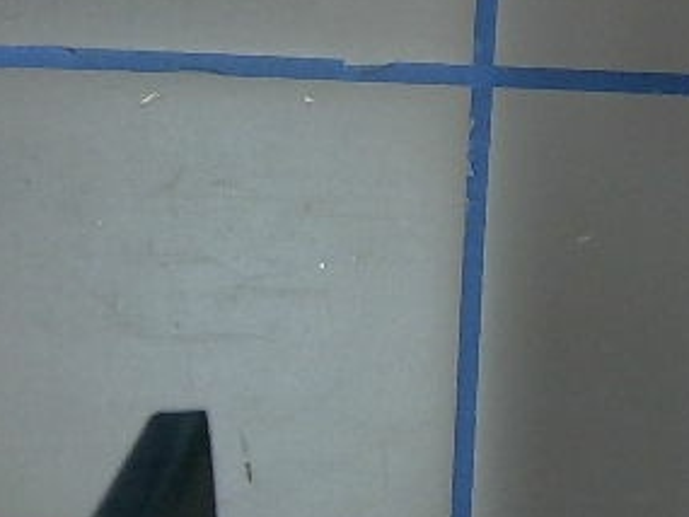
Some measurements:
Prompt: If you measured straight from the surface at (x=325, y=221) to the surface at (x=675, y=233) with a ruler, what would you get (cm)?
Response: 16.2 cm

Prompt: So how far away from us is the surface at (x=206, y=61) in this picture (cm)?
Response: 51.5 cm

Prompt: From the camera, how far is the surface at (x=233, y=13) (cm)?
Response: 51.1 cm

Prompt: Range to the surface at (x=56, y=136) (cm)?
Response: 52.8 cm

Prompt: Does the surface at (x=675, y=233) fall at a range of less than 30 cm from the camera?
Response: no

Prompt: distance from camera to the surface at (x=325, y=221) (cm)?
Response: 52.2 cm

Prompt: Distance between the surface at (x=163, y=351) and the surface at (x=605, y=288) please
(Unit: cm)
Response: 20.8 cm

